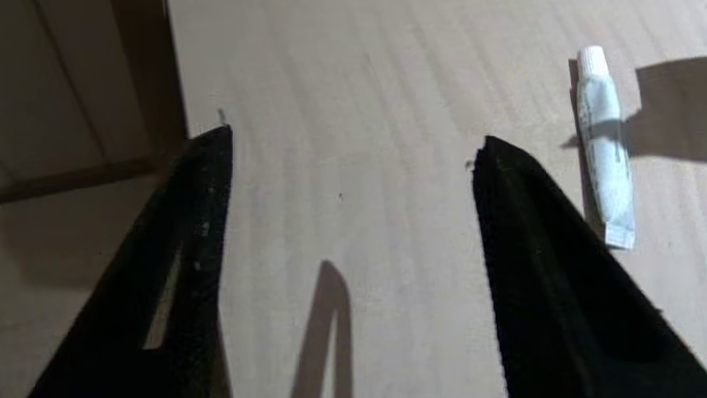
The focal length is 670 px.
Find the distance between the spot at 476,375 and the small white tube at 604,147. Use centimetres. Just the number.
Answer:
9.5
I want to know how far the spot at 648,90 is from the camera. Use centimetres. Just the number.
Answer:
26.1
The spot at 362,77 is how far from the spot at 349,291? Use centimetres. Just the number.
Answer:
7.6
From the spot at 615,179, how far is the spot at 290,50? Use centimetres. Just the number.
Answer:
12.5
Under 35 centimetres from the camera, the small white tube at 604,147?
Answer:
yes
How far off is the spot at 349,291 from whoever took this picture? Use centimetres. Just the number.
Answer:
21.6
